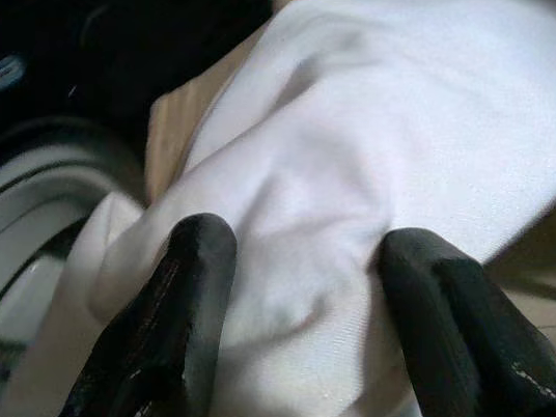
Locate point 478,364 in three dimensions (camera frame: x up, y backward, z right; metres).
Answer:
(-0.023, -0.063, 0.030)

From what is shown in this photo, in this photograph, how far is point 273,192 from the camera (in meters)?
0.112

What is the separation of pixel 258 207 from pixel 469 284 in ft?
0.184

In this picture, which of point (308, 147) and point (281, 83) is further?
point (281, 83)

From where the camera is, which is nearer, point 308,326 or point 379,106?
point 308,326

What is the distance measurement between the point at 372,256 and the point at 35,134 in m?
0.367

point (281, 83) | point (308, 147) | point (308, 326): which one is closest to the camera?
point (308, 326)

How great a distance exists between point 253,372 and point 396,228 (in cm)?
4.5

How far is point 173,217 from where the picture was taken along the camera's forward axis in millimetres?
121

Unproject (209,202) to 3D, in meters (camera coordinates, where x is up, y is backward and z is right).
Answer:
(0.002, -0.116, -0.019)

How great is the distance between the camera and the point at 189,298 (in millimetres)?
71

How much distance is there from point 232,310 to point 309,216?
2.9 cm

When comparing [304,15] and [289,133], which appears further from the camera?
[304,15]

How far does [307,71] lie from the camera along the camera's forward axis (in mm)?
140

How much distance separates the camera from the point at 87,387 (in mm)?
61

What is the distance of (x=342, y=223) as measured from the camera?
0.333ft

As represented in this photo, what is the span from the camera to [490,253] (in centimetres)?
11.1

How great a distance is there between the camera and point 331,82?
12.4 cm

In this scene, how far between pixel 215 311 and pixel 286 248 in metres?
0.028

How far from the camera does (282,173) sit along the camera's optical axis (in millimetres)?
115

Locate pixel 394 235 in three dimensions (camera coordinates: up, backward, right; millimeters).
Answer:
(-6, -94, 26)

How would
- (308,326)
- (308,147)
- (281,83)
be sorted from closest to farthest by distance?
(308,326), (308,147), (281,83)

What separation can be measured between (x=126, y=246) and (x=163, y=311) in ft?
0.216
